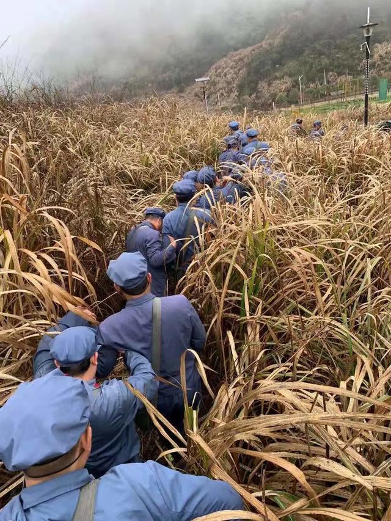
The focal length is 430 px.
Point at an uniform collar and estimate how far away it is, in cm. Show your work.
Location: (54, 488)
Edges: (21, 501), (89, 474)
Size in the image = √((89 − 21)² + (501 − 474)²) = 73 px
Actual size ≈ 18.5 cm
Distance = focal length × actual size ÷ size in the image = 430 × 18.5 ÷ 73 = 109.0 cm
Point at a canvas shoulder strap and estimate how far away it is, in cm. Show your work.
Location: (156, 335)
Edges: (156, 297), (157, 375)
Size in the image = √((157 − 156)² + (375 − 297)²) = 78 px
Actual size ≈ 34.6 cm
Distance = focal length × actual size ÷ size in the image = 430 × 34.6 ÷ 78 = 190.7 cm
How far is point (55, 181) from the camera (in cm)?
280.0
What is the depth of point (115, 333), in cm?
189.6
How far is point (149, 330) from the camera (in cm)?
190.1
